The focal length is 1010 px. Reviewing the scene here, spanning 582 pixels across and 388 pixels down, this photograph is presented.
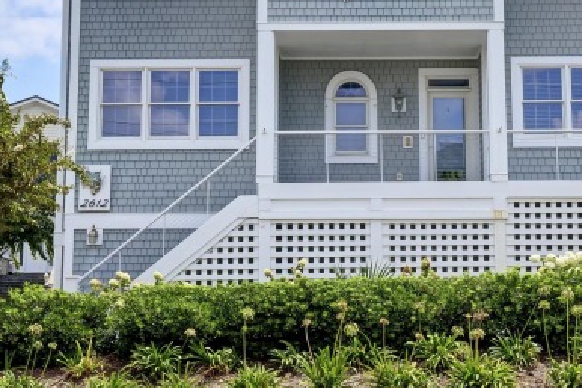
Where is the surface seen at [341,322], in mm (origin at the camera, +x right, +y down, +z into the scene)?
(537, 1353, 10664)

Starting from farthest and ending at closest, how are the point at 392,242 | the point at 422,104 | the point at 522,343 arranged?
the point at 422,104
the point at 392,242
the point at 522,343

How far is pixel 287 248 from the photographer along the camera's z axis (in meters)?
14.7

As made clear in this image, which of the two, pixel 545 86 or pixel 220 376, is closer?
pixel 220 376

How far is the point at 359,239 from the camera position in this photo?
48.3ft

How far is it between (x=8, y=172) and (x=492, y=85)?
8.07 meters

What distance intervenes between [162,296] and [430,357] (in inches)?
128

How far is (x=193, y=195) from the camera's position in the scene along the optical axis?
16916 millimetres

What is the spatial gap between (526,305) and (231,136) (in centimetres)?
786

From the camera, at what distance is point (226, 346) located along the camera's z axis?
1083 centimetres

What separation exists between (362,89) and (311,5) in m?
2.24

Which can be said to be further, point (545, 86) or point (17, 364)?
point (545, 86)

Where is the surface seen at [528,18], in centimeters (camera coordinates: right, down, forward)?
(415, -306, 1736)

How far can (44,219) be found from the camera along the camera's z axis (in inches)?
817

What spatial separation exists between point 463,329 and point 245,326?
7.58 ft

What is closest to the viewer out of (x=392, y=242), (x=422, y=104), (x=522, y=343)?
(x=522, y=343)

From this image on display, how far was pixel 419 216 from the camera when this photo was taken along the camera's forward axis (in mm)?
14698

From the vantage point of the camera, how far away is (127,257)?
1641 cm

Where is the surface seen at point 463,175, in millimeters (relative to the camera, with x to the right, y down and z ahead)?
(2955, -310, 17098)

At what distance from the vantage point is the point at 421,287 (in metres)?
11.3

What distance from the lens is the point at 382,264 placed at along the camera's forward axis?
1463 centimetres

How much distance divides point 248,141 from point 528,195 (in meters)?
5.04
